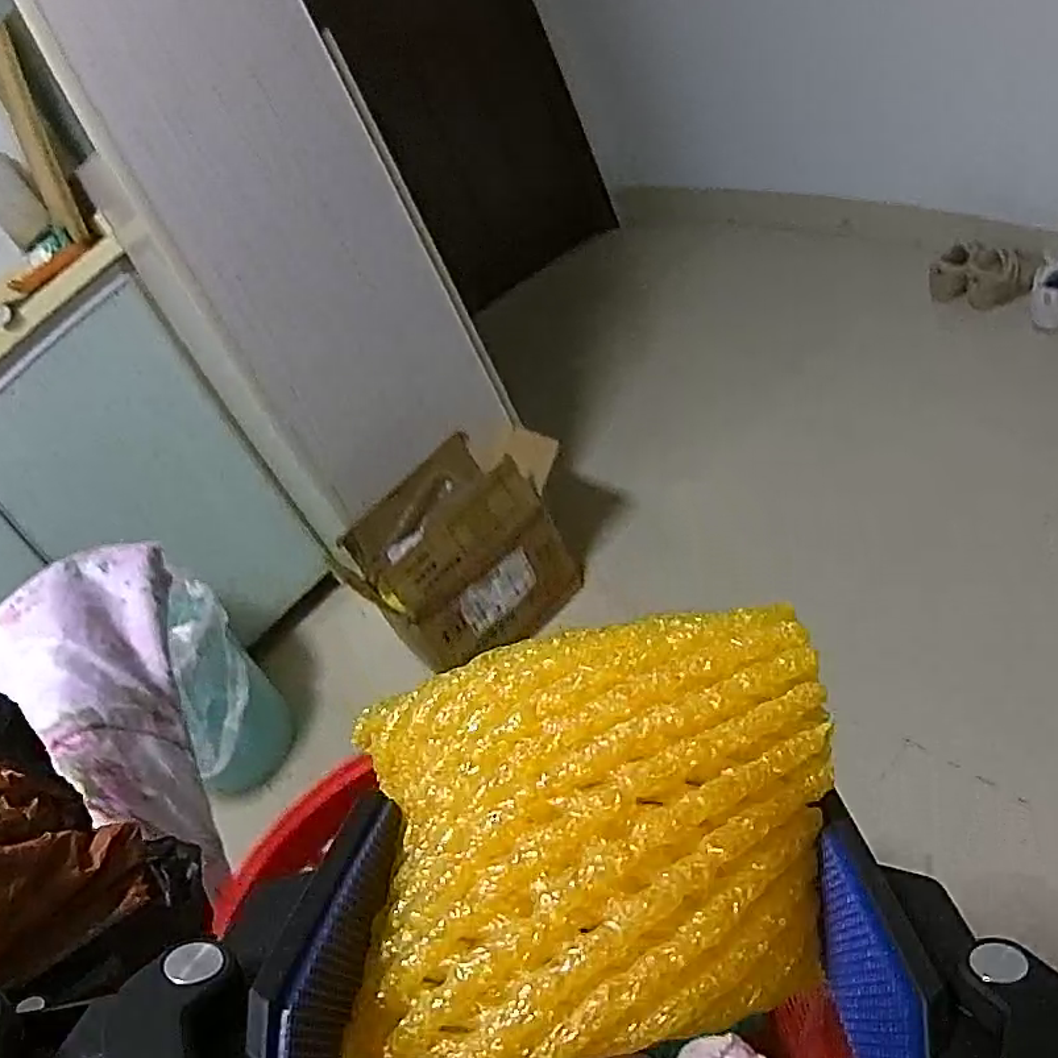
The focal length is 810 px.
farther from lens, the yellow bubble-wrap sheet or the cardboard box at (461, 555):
cardboard box
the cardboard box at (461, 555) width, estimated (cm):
28.9
